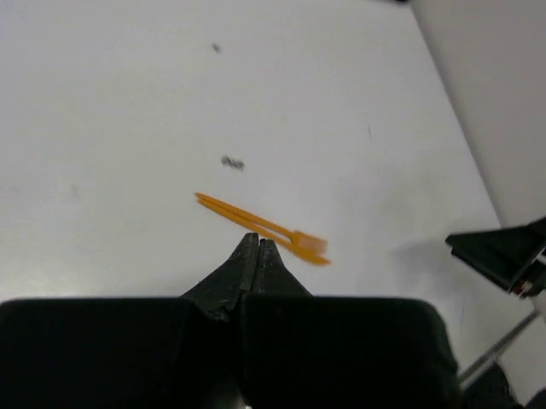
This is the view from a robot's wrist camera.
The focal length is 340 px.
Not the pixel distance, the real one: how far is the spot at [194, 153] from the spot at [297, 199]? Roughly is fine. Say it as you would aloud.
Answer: one hundred forty-six millimetres
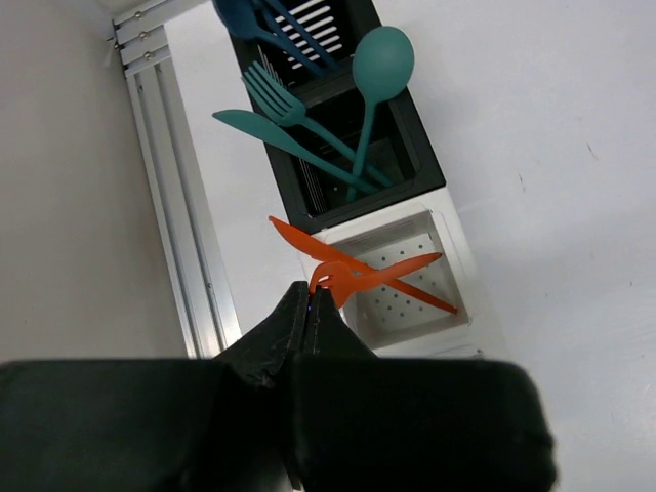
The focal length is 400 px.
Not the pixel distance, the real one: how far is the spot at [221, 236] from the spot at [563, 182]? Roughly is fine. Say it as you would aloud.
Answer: three hundred thirty-six millimetres
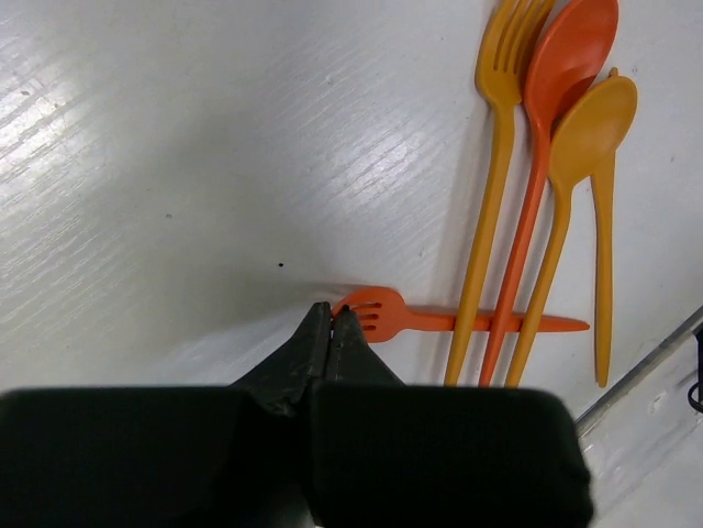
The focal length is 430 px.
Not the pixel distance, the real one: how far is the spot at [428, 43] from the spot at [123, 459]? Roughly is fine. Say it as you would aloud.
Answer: one hundred forty-four millimetres
